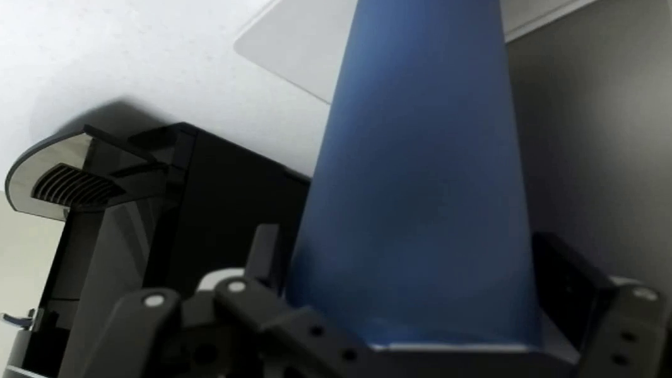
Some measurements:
How far are the surface at column 635, row 159 and the surface at column 325, row 335 from each other, in cm? Just the number.
15.1
If you stretched a string from the surface at column 197, row 322 straight to the surface at column 299, row 67, how long would it be, in cm? Just the number.
19.0
Check whether the surface at column 281, row 95 lies at a greater depth than the surface at column 197, row 322.
yes
How far from the camera would you say the surface at column 635, row 159 is, in cm? Just the number.
18.0
Measure how far the surface at column 449, row 357 and the surface at column 281, row 95 are from each other. (in cm) Just the number.
27.1
